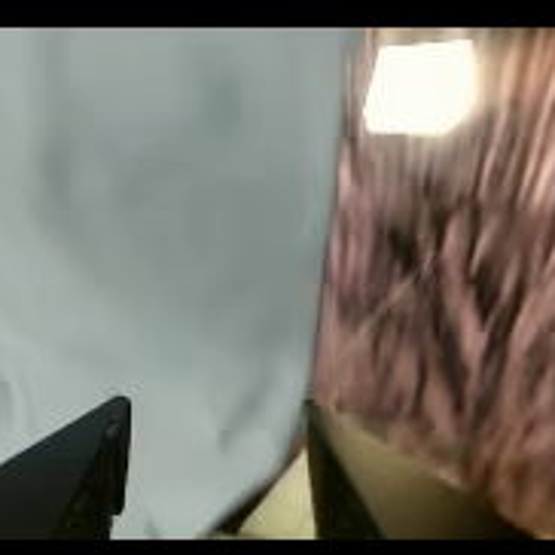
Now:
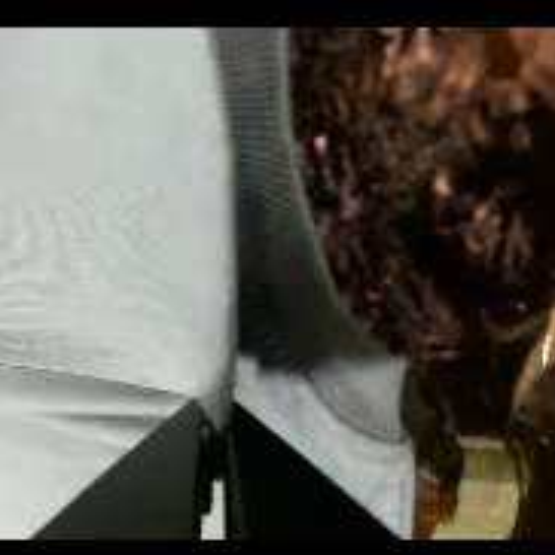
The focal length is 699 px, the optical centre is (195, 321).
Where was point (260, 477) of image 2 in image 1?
on the gripper
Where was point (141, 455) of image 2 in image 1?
on the gripper
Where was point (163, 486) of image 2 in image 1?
on the gripper
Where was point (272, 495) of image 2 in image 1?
on the gripper
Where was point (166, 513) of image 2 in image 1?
on the gripper
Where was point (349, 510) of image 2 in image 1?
on the gripper
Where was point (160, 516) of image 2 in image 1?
on the gripper
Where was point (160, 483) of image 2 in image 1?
on the gripper
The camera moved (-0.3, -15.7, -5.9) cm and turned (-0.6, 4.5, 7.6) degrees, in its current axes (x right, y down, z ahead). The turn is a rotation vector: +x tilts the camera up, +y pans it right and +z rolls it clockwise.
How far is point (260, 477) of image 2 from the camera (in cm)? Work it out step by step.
Same point in image 1: it moves with the camera, so can't triangulate
Estimated depth: about 14.4 cm
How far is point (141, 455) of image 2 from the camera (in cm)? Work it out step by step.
Same point in image 1: it moves with the camera, so can't triangulate
Estimated depth: about 15.3 cm
